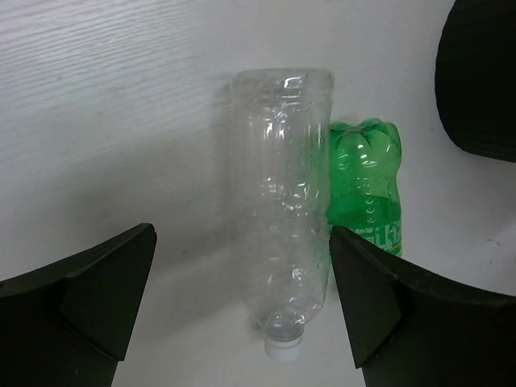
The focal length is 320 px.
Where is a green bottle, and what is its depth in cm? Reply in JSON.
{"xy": [366, 149], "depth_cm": 21.1}
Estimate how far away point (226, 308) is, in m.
0.254
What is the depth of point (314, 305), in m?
0.239
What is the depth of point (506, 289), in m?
0.439
